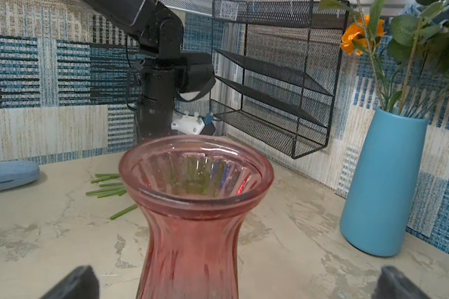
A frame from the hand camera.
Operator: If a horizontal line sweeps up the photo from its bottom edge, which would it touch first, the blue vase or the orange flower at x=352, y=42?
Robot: the blue vase
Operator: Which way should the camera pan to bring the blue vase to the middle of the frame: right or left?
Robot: right
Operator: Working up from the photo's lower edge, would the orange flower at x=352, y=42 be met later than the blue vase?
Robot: yes
